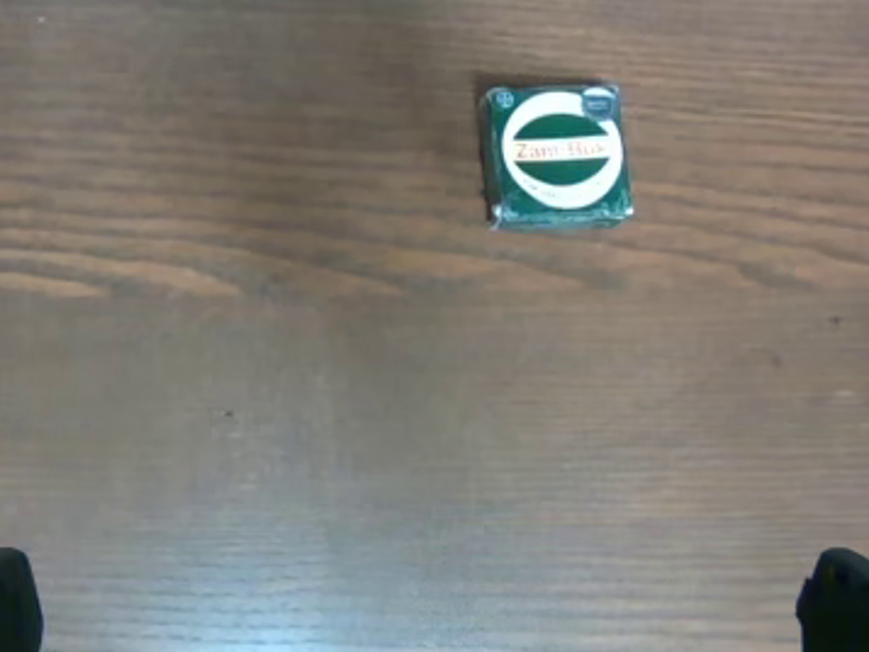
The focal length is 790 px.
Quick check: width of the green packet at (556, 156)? approx. 6.4 centimetres
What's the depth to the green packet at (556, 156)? approx. 36.1 centimetres
